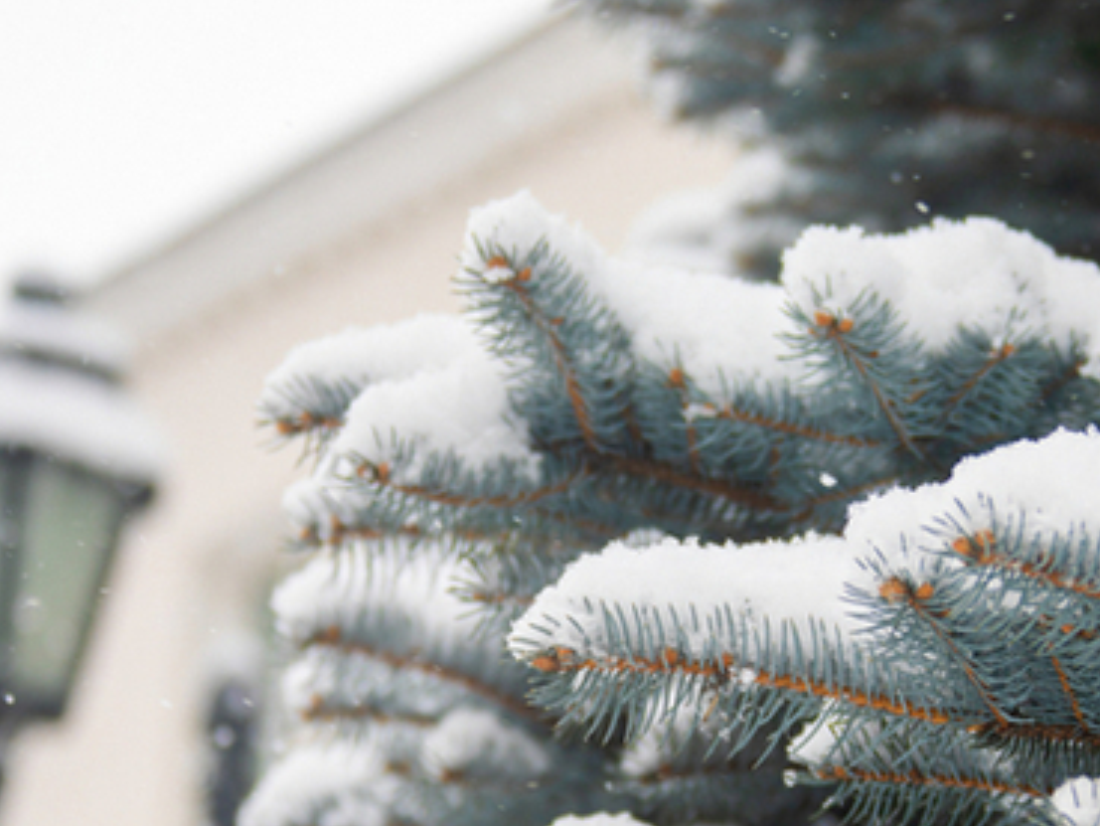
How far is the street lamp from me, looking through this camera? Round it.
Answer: 9 feet
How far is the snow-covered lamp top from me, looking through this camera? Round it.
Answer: 10 feet
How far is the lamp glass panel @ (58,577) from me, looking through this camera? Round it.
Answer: 9 feet
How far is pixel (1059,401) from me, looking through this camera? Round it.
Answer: 6 feet
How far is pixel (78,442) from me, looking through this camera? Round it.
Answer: 10 feet
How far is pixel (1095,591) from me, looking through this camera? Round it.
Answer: 5 feet
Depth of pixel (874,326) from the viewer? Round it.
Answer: 5 feet
